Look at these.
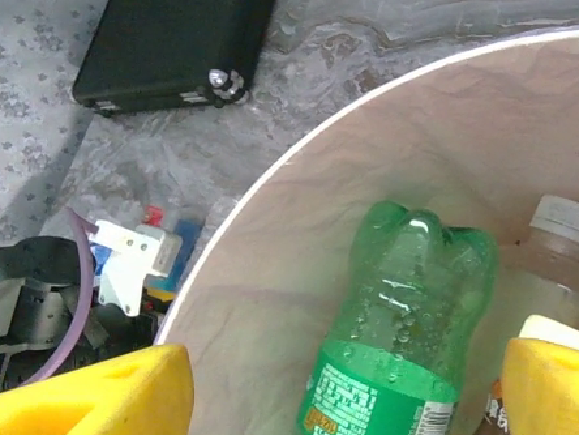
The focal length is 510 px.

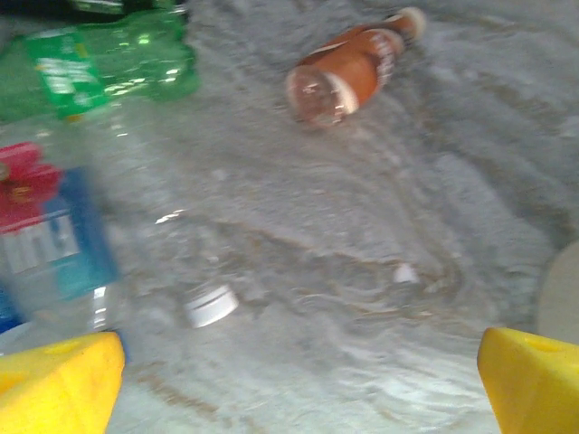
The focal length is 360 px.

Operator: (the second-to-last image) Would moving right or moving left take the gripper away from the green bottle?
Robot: left
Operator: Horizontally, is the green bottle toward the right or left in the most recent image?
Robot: left
